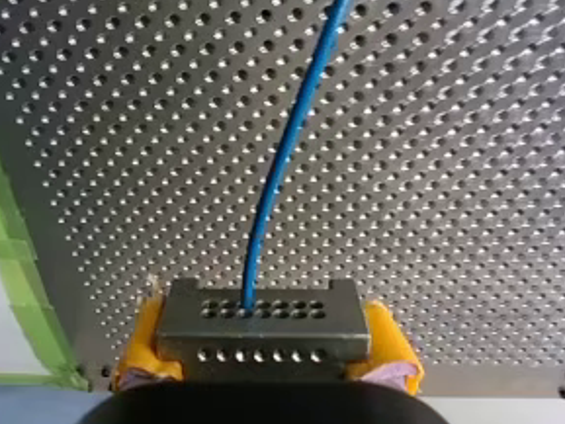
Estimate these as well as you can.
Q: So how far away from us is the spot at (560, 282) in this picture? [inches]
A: 21.1 inches
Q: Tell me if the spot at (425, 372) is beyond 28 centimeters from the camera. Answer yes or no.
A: yes
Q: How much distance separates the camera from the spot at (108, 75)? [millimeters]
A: 415 millimeters
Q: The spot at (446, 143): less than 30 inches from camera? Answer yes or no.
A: yes
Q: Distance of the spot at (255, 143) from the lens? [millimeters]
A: 448 millimeters
